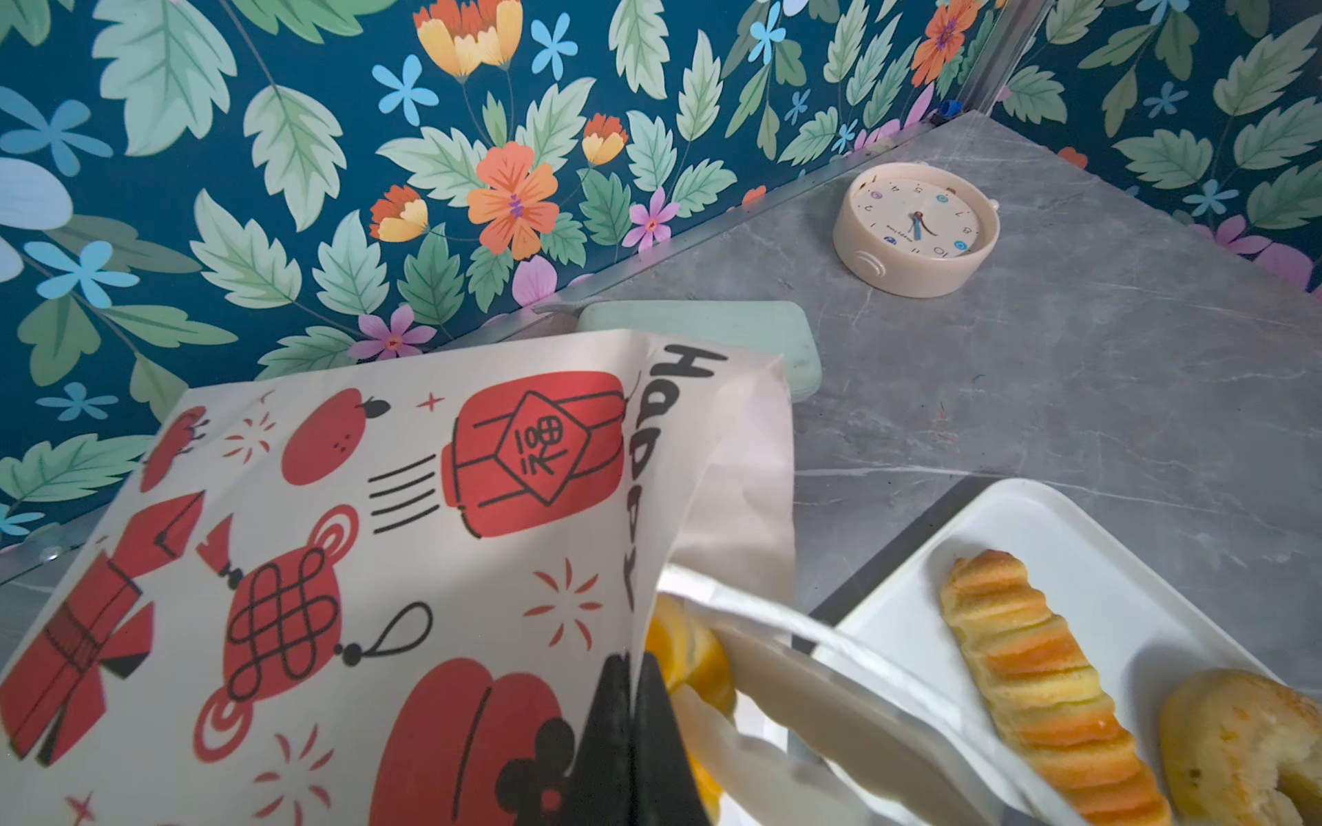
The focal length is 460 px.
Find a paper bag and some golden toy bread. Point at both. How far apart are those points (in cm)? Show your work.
Paper bag: at (355, 589), depth ≈ 15.0 cm
Golden toy bread: at (1053, 710), depth ≈ 21.8 cm
Offset in the image plane ≈ 30.0 cm
Depth offset = 21.8 − 15.0 = 6.8 cm
Total distance = √(offset in the image plane² + depth offset²) = √(30.0² + 6.8²) = 30.8 cm
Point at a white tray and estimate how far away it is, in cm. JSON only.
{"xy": [1140, 629], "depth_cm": 26.4}
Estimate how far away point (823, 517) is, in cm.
30.0
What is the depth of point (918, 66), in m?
0.493
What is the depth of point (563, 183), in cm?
35.4
